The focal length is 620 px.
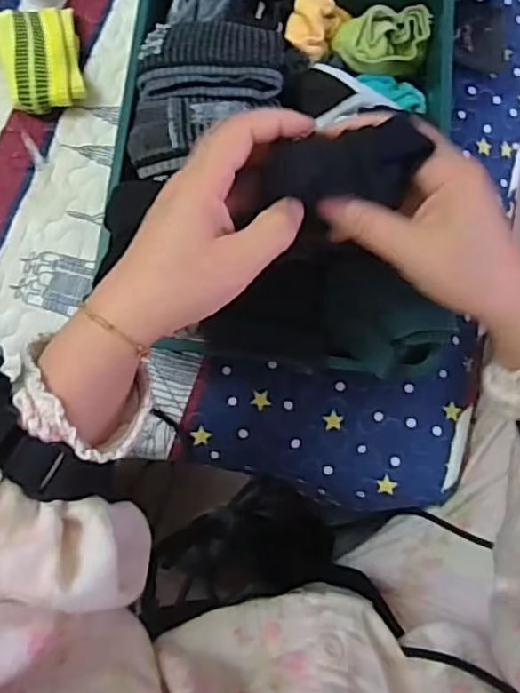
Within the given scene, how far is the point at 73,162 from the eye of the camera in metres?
0.504

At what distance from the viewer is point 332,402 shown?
491 millimetres

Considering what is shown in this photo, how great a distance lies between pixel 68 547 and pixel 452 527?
12.34 inches

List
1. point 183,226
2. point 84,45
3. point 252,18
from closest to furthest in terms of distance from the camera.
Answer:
point 183,226, point 252,18, point 84,45

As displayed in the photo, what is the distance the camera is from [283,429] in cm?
49.4

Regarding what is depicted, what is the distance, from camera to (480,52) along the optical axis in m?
0.518

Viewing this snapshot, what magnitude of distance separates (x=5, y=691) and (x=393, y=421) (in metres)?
0.304

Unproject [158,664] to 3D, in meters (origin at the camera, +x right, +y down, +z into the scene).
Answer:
(-0.056, 0.171, 0.369)

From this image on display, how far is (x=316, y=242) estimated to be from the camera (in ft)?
1.288

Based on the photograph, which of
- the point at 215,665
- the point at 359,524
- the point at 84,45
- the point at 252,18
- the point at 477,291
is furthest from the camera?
the point at 359,524

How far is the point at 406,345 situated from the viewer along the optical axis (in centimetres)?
39.5

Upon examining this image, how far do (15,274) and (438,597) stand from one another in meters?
0.407

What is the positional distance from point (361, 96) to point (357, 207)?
14.6 cm

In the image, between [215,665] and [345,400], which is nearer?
[215,665]

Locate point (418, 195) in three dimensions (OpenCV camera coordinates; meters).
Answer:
(0.083, -0.080, 0.319)

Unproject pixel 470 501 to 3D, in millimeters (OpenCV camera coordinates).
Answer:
(161, 115, 497)

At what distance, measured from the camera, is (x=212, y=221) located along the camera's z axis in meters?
0.292

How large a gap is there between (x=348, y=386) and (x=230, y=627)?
7.27 inches

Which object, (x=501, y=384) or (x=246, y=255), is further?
(x=501, y=384)

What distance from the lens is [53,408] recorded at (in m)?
0.285

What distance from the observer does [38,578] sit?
0.281 meters

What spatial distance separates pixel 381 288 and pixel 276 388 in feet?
0.455
